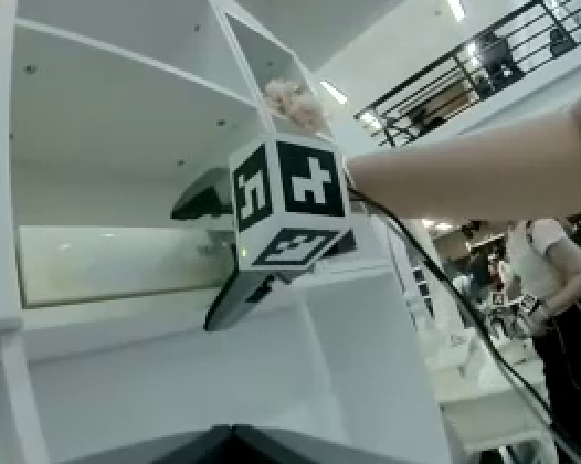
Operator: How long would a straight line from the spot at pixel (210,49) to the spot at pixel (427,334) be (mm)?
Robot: 1371 mm
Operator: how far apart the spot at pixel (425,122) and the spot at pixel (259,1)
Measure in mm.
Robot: 2783 mm
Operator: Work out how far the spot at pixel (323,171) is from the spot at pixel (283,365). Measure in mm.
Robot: 539 mm
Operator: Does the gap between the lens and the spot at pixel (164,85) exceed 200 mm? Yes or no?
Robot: Yes
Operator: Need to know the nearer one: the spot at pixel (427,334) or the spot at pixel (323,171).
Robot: The spot at pixel (323,171)
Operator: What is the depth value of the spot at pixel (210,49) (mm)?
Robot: 617 mm
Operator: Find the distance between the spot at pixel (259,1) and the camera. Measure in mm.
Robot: 4190 mm
